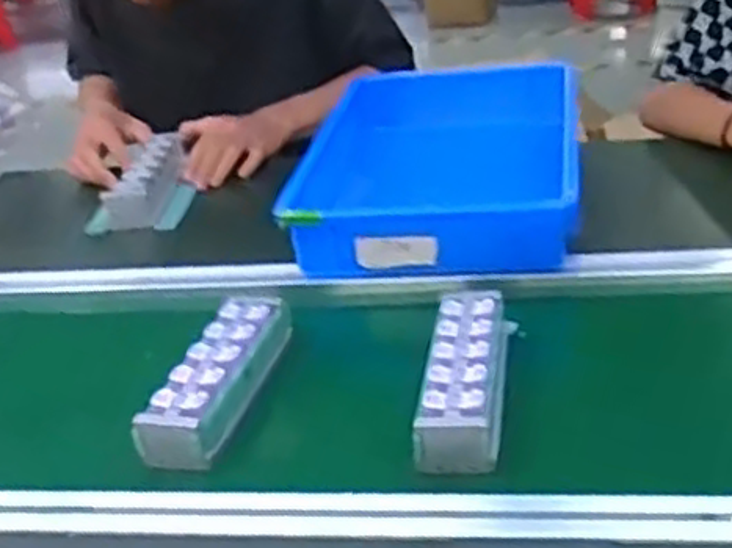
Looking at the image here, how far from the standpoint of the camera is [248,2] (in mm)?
1430

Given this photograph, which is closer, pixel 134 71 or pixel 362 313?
pixel 362 313

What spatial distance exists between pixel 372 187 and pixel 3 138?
2.054ft

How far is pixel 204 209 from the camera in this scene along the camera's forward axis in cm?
127.0

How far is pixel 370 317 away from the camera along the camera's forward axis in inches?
44.90

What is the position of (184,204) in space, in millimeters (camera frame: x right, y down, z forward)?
(-220, -84, 1208)

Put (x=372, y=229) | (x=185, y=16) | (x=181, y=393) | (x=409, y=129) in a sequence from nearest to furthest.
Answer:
(x=181, y=393), (x=372, y=229), (x=409, y=129), (x=185, y=16)

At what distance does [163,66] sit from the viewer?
5.049ft

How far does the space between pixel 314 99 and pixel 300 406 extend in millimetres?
543

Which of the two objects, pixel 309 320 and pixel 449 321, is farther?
pixel 309 320

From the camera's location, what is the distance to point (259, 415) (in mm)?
1170

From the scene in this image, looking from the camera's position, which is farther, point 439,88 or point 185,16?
point 185,16

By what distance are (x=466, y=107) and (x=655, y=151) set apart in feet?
0.815

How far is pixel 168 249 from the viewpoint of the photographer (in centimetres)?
125.7

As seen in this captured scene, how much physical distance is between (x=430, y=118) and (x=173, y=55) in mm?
462

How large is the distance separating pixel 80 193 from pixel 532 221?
71.0cm

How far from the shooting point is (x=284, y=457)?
118.0cm

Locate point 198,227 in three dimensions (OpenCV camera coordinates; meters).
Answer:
(-0.212, -0.059, 1.265)

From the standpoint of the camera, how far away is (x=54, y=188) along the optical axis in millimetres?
1414

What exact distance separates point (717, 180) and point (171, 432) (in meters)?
0.785

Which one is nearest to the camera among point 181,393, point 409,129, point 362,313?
point 181,393

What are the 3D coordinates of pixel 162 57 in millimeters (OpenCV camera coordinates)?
(-311, -332, 1526)

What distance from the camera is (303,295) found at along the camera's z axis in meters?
1.013
